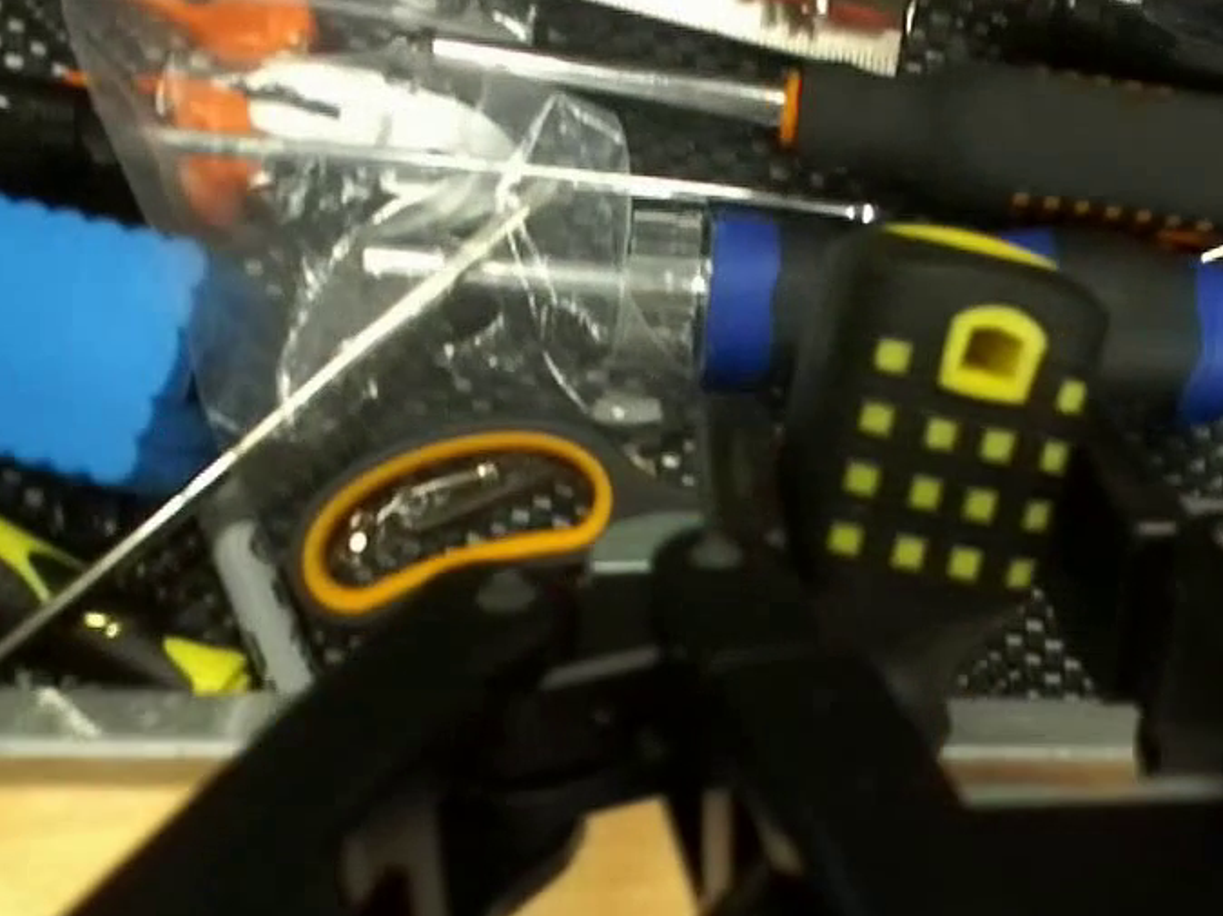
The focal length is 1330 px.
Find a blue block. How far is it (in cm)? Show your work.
Pixel: (13, 345)
Edges: (8, 457), (70, 210)
Span in pixels = √((70 - 8)² + (457 - 210)²) = 255 px
Physical span ≈ 4.9 cm
Depth = focal length · physical span / span in pixels = 1330 · 4.9 / 255 = 25.6 cm
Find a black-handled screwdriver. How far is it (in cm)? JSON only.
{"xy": [1006, 140], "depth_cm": 27.9}
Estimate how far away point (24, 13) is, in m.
0.286
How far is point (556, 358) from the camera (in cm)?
28.1
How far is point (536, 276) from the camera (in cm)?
27.8
